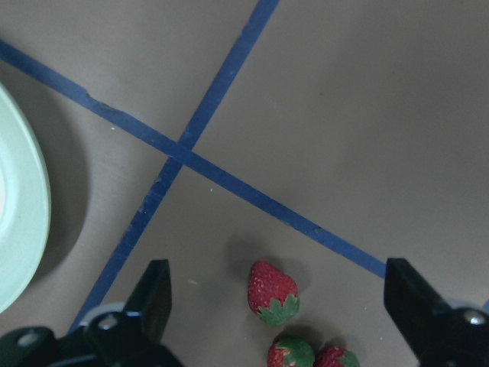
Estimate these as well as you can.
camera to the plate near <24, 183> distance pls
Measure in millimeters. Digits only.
203

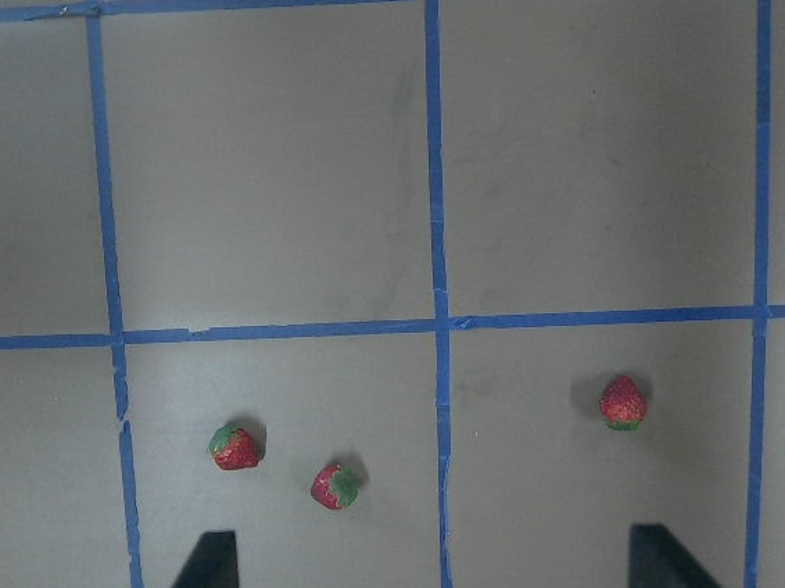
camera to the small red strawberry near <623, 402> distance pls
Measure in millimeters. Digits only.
461

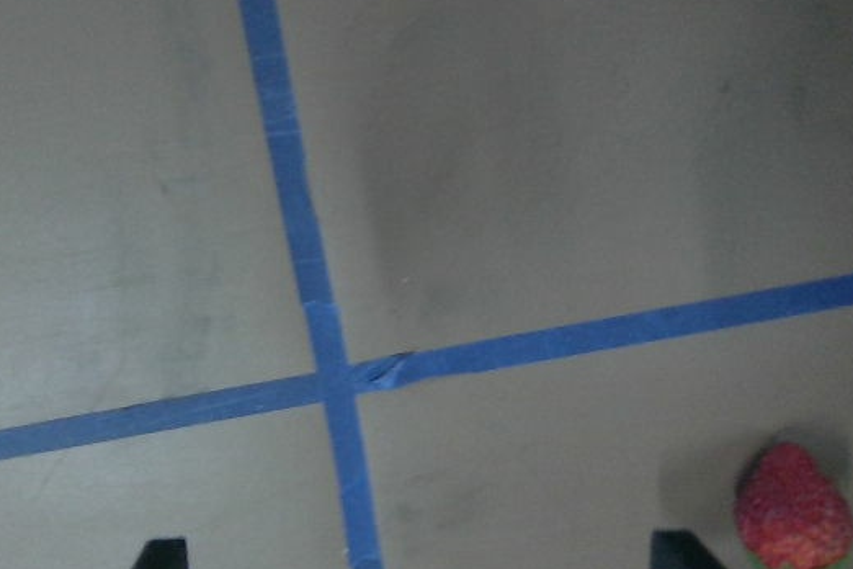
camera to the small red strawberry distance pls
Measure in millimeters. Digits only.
220

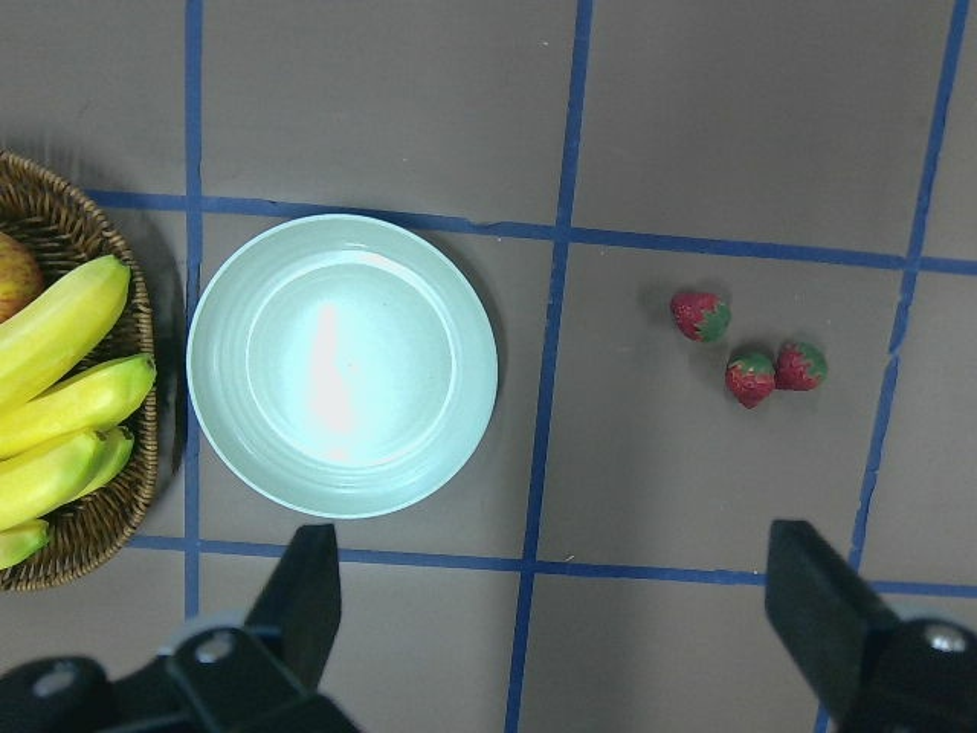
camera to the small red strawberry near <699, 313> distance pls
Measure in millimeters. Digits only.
456

